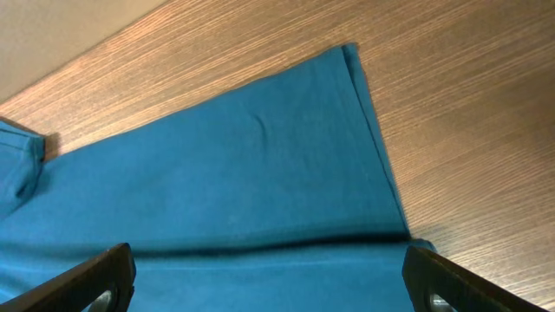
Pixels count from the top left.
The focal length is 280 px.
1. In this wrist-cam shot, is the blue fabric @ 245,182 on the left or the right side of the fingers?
left
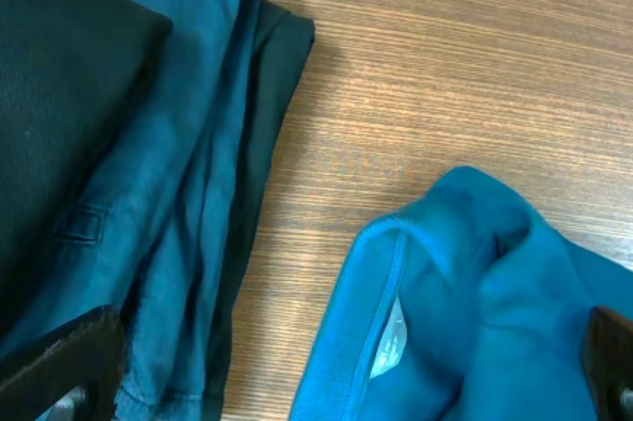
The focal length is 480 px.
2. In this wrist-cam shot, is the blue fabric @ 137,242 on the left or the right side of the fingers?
left
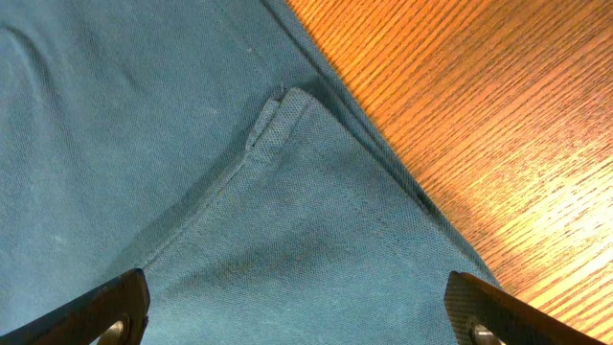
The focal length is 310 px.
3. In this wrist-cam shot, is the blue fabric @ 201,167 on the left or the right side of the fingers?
left
